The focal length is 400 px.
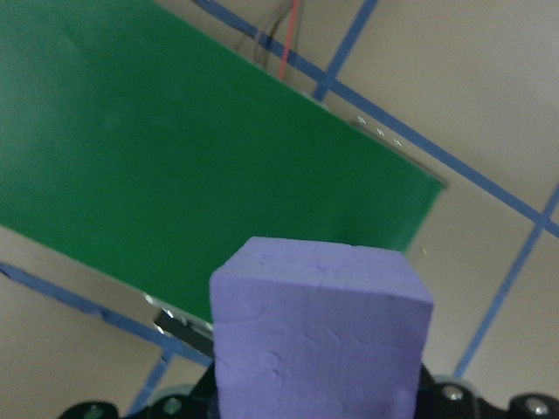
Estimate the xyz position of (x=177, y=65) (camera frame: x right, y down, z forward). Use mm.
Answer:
(-60, -81, 228)

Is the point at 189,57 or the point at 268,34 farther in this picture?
the point at 268,34

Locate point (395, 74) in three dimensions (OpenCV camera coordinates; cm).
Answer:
(8.9, -10.7, 32.0)

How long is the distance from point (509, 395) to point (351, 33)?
35.0 centimetres

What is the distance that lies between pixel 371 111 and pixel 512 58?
0.433 ft

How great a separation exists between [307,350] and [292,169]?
148mm

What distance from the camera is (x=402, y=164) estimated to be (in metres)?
0.256

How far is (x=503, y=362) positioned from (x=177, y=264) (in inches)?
12.22

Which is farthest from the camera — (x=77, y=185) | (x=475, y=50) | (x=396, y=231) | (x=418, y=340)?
(x=475, y=50)

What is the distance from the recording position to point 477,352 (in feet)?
1.179

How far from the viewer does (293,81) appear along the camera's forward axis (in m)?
0.307

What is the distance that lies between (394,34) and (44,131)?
25.6 centimetres

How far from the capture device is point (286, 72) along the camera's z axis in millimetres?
306

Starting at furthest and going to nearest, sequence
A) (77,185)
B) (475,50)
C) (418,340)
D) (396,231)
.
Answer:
(475,50) → (396,231) → (77,185) → (418,340)

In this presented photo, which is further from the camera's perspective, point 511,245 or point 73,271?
point 511,245

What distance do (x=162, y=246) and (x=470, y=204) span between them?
25.4cm

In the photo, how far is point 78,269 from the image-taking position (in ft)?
0.966

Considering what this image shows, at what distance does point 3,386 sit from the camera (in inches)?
11.54

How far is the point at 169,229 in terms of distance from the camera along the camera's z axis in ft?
0.776

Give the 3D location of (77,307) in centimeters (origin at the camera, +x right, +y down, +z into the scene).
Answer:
(-15.2, 7.3, 29.7)

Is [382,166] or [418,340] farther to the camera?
[382,166]

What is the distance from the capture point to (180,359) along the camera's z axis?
0.315m

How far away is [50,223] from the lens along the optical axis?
224 mm
